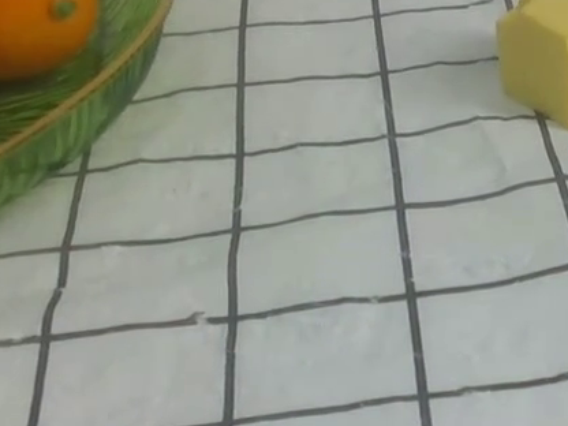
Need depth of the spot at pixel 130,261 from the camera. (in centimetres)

The spot at pixel 130,261 sits about 37.3 centimetres away.

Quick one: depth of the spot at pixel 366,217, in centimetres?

The depth is 36.7 centimetres.

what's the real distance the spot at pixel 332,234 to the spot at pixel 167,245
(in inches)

I'd say 1.9 inches.

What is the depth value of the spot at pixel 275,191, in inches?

Looks like 15.2 inches.

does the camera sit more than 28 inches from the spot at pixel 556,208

no

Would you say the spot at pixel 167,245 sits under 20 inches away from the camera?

yes

